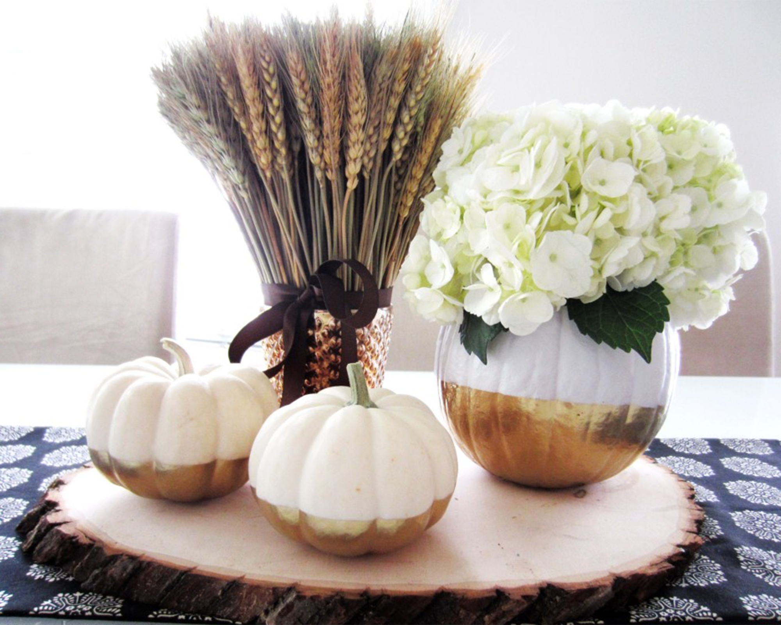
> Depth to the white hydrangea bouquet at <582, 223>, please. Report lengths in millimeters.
approx. 637 millimeters
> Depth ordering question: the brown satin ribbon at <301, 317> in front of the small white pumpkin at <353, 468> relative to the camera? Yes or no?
no
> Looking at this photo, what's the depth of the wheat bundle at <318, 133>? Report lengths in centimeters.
approx. 73.9 centimeters
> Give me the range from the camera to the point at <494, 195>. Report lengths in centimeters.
approx. 65.2 centimeters
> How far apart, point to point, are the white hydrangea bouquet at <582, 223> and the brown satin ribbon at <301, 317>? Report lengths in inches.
approx. 9.5 inches
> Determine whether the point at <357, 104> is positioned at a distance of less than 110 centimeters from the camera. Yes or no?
yes
